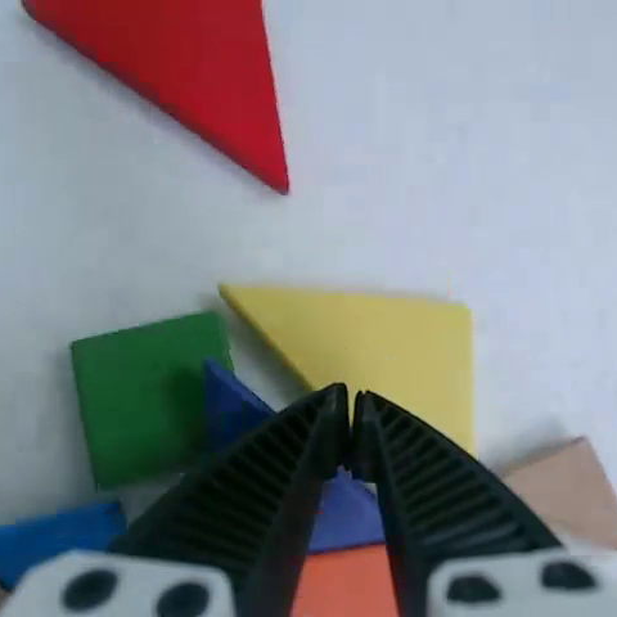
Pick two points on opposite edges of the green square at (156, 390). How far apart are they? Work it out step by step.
True span ~ 3.5 cm
Edges: (142, 325), (173, 467)
Apparent span = sqrt((173 - 142)**2 + (467 - 325)**2) = 145 px
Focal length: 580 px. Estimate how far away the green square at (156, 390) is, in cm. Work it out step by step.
Distance from the camera = focal length * true span / apparent span = 580 * 3.5 / 145 = 14.0 cm
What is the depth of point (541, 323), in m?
0.17
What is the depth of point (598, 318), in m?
0.17
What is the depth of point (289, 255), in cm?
16.1
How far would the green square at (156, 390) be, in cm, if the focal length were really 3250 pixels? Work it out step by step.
Distance from the camera = focal length * true span / apparent span = 3250 * 3.5 / 145 = 78.4 cm
